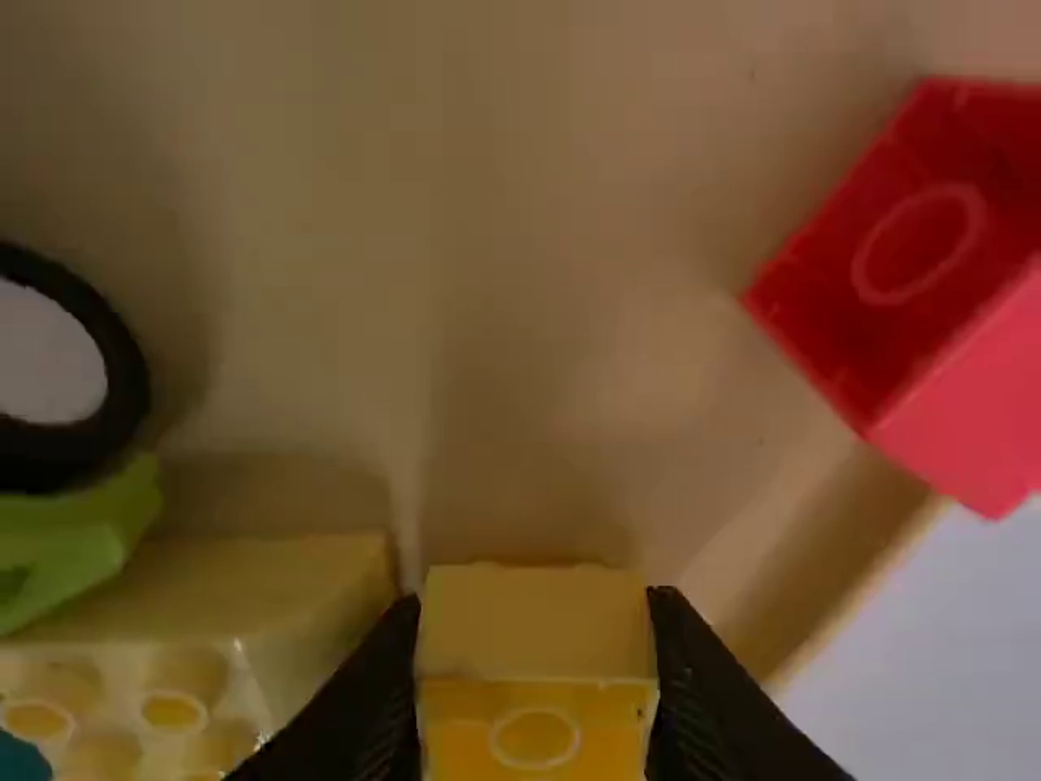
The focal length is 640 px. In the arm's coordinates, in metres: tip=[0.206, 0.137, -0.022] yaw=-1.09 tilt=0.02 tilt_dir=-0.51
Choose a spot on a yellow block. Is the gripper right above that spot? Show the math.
Yellow block: pixel (535, 637)
Where the gripper would land: (537, 627)
Error right in the image ≈ 0.000 m
Error up in the image ≈ 0.011 m
Image right, in the arm's axes = (cos(yaw), sin(yaw)) = (cos(-1.09), sin(-1.09)) = (0.462, -0.887)
Image up, in the arm's axes = (-sin(yaw), cos(yaw)) = (0.887, 0.462)
Move = error right × image right + error up × image up = 0.000 × (0.462, -0.887) + 0.011 × (0.887, 0.462) = (0.010, 0.005) m
Goal = tip + move = (0.206, 0.137) + (0.010, 0.005) = (0.216, 0.142) m
Distance to move = √(0.010² + 0.005²) = 0.011 m
Lined up (within 0.02 m)? 0.011 < 0.02, so yes
